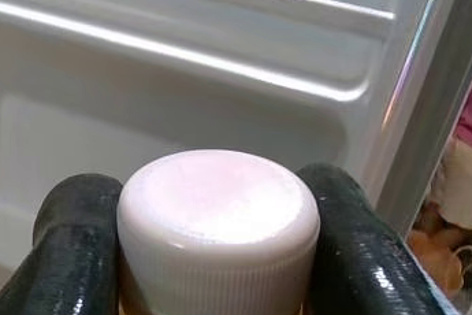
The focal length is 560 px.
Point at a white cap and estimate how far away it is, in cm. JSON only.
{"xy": [219, 217], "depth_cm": 7.3}
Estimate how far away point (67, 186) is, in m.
0.09
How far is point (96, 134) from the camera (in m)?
0.45
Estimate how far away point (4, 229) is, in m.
0.49
